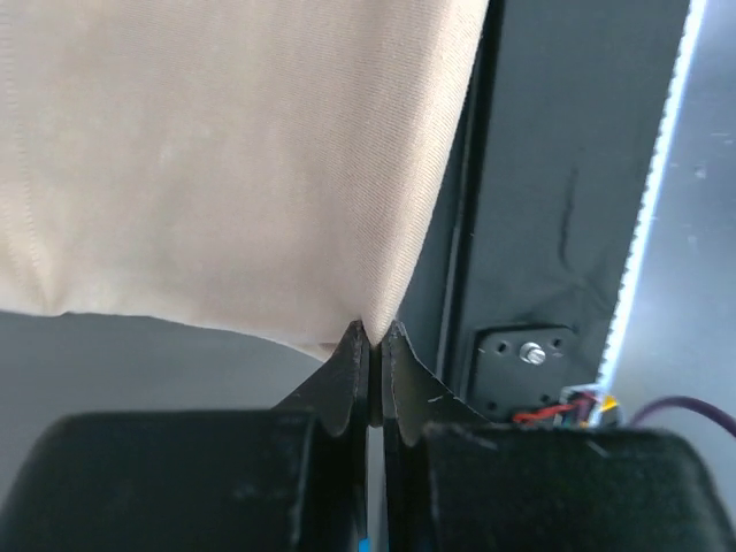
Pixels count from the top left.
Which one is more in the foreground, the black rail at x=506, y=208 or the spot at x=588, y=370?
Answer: That's the black rail at x=506, y=208.
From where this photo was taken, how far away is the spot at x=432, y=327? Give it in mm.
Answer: The camera is 273 mm from the spot at x=432, y=327.
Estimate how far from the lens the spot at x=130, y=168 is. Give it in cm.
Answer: Estimated at 18.1 cm.
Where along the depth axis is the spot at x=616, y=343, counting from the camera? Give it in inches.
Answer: 12.2 in or so.
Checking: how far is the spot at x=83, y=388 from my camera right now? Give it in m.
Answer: About 0.211 m.
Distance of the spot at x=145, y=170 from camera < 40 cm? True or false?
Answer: True.
